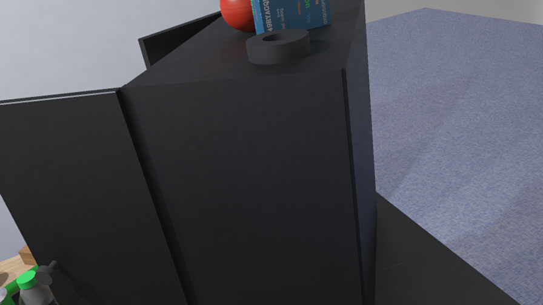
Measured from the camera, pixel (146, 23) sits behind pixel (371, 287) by 20.9 inches.
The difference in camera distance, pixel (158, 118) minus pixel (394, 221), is -17.6 inches.
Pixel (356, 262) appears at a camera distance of 20.1 inches.
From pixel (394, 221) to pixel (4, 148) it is 28.0 inches.
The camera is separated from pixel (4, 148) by 20.3 inches.
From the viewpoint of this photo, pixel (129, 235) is 21.8 inches away.
